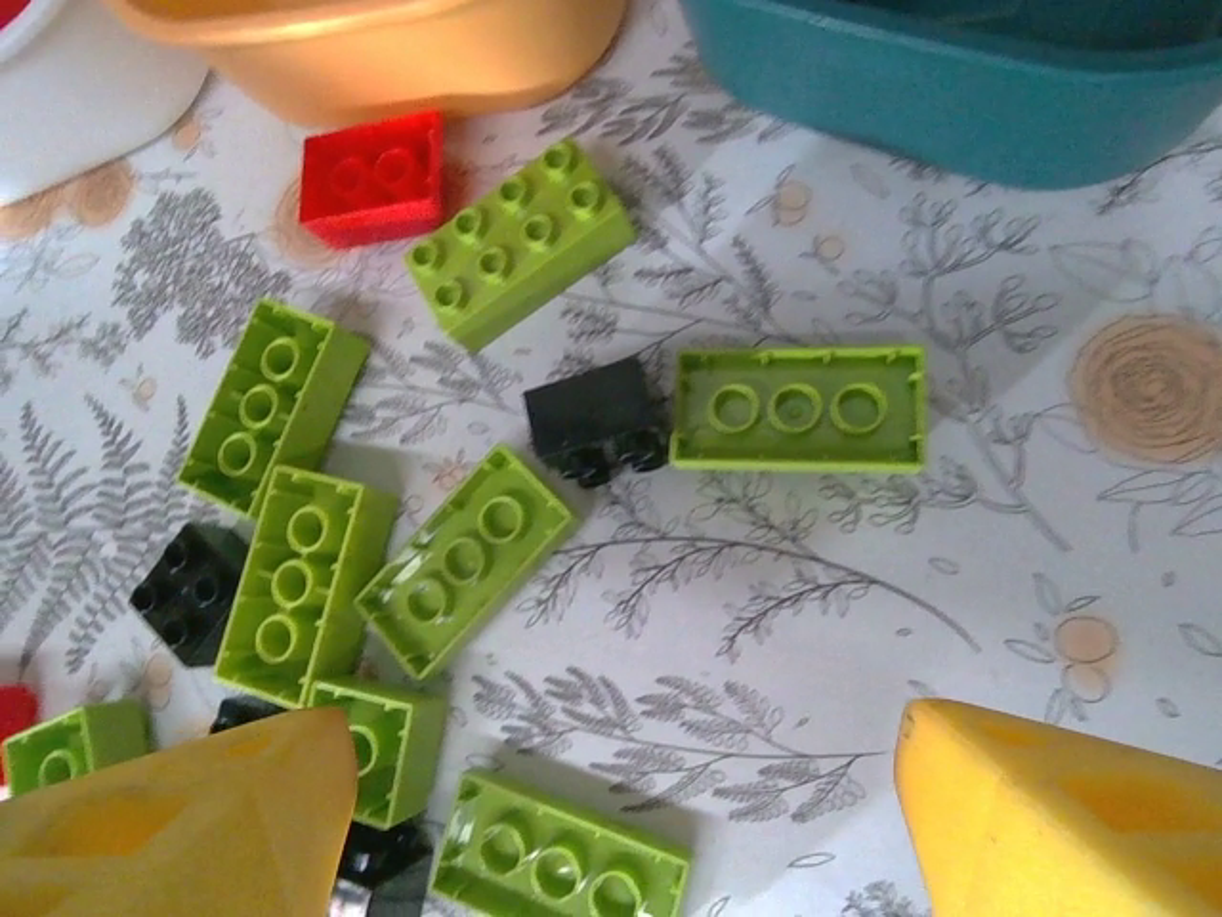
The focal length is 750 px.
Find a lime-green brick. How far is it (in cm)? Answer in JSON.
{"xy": [531, 237], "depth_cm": 21.5}
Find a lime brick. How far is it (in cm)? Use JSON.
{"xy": [842, 409], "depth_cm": 19.4}
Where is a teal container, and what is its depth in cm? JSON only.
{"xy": [1007, 94], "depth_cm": 15.3}
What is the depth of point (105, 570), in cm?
25.7
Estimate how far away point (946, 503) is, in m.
0.192
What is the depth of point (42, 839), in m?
0.063
